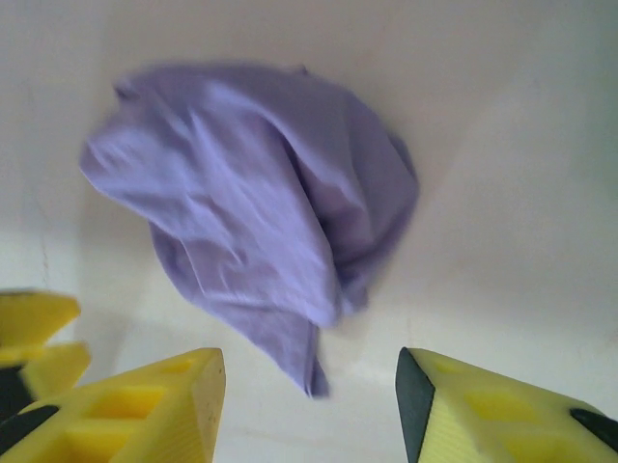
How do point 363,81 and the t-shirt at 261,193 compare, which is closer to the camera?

the t-shirt at 261,193

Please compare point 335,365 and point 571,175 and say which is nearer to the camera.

point 571,175

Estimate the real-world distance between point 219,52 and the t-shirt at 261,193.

approx. 0.182 m

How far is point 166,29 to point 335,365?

approx. 0.358 m

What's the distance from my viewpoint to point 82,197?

approx. 0.443 m

